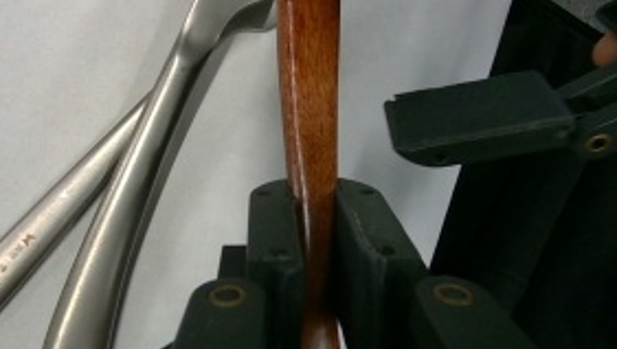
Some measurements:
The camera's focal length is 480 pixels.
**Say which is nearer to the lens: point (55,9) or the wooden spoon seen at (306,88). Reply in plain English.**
In the comparison between point (55,9) and the wooden spoon seen at (306,88), the closer to the camera is the wooden spoon seen at (306,88).

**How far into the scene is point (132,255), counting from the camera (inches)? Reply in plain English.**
From where the picture was taken, point (132,255) is about 6 inches away.

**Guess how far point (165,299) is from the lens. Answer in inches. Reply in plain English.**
Measured from the camera, point (165,299) is 6 inches away.

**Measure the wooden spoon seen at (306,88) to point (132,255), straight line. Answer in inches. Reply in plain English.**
The vector from the wooden spoon seen at (306,88) to point (132,255) has a length of 3 inches.

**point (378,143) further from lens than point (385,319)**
Yes

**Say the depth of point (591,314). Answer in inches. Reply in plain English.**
Point (591,314) appears at a camera distance of 9 inches.

